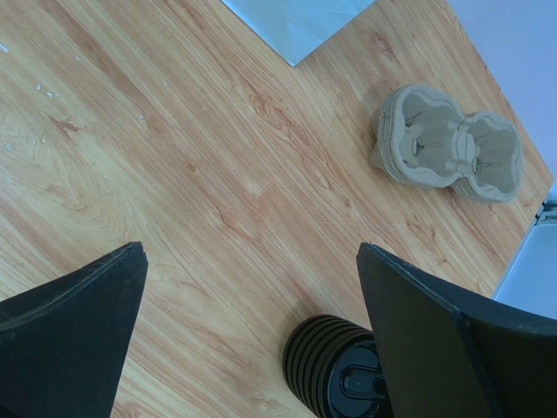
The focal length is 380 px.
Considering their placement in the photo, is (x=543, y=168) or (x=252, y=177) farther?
(x=543, y=168)

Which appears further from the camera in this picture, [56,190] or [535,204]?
[535,204]

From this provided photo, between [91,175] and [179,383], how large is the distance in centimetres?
19.9

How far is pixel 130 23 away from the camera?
0.328 metres

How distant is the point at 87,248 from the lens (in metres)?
0.300

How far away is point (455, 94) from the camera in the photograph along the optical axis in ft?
1.744

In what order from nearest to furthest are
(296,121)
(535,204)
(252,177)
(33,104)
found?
(33,104) → (252,177) → (296,121) → (535,204)

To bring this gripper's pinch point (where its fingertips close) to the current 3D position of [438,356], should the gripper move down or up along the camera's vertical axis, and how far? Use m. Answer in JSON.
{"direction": "down", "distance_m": 0.017}

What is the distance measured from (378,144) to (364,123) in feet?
0.197

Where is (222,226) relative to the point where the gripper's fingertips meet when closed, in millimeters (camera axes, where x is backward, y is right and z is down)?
(-209, -44, 0)

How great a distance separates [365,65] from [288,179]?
0.181 meters

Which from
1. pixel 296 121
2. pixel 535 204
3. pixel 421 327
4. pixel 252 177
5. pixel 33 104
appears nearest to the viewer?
pixel 421 327

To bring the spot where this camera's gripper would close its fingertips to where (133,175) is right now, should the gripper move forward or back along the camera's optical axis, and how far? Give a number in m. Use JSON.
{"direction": "forward", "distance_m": 0.172}

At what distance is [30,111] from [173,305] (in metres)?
0.200

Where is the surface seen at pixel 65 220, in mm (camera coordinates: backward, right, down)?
(-294, -174, 9)

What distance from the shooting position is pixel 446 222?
1.663ft

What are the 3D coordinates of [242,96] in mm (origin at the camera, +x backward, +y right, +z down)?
(-377, -37, -114)

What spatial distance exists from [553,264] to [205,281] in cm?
54.8

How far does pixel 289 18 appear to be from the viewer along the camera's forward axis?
0.347 m

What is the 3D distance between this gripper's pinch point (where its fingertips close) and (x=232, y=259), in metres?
0.217

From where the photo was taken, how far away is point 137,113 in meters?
0.326

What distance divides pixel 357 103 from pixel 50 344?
0.425 m

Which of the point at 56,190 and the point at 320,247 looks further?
the point at 320,247

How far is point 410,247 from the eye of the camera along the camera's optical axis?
0.473 m

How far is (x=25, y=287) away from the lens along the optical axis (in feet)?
0.909

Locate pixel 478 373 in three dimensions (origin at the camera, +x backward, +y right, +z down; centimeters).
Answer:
(-7.2, 3.7, 3.1)

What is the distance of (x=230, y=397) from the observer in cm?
35.2
